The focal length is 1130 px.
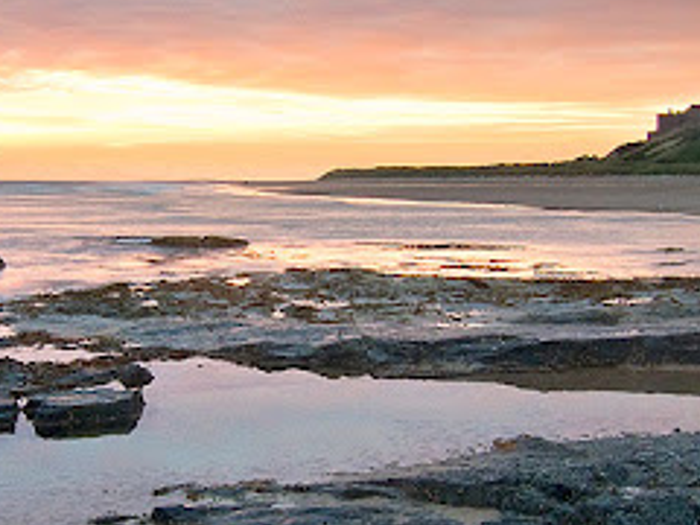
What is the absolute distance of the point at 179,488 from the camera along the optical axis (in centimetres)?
659

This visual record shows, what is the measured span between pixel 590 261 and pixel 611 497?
17.2 meters

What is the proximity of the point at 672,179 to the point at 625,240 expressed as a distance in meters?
50.1

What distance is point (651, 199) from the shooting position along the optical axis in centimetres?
5311

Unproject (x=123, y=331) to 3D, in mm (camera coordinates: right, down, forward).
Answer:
(-2614, 791, 12768)

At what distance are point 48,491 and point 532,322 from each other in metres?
7.66

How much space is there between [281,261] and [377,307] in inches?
362

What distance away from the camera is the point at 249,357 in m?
11.0

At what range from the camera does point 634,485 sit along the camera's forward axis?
6.12 meters

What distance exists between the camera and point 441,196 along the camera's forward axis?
71.0 metres

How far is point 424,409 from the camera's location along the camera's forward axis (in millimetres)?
8889

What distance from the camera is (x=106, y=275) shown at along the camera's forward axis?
20372 mm

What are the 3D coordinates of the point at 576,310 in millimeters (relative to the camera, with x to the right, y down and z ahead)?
(2697, 606, 14061)

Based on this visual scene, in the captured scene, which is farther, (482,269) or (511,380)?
(482,269)

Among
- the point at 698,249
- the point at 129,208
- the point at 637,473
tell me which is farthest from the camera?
the point at 129,208

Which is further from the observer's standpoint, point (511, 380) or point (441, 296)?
point (441, 296)

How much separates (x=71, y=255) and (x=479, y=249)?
952cm

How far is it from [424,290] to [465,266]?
4.97 meters

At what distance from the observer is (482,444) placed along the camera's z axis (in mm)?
7652

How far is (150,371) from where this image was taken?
1009 cm

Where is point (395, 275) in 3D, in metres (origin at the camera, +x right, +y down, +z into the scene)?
(0.73, 0.24, 19.44)

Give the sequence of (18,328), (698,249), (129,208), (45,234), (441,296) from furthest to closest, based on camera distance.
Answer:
(129,208)
(45,234)
(698,249)
(441,296)
(18,328)
